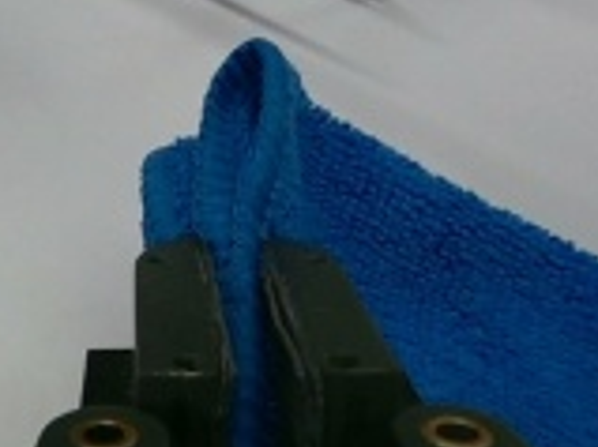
Along the camera's viewing axis, pixel (x=566, y=351) is 0.15 m out.
The distance from the camera to pixel (x=5, y=400) is 0.18 m.
Pixel (x=265, y=369) sits 0.09 m from the camera.
Pixel (x=122, y=80) lies at a distance from pixel (x=566, y=351) of about 0.14 m.
Measured from the camera, pixel (x=197, y=332) is 0.08 m away.
From the viewpoint of this photo, pixel (x=370, y=20) is 0.24 m away.
Of pixel (x=122, y=80) and pixel (x=550, y=215), the one in front from the camera's view is pixel (x=550, y=215).
The distance from pixel (x=5, y=400) to pixel (x=197, y=332) is 0.11 m.
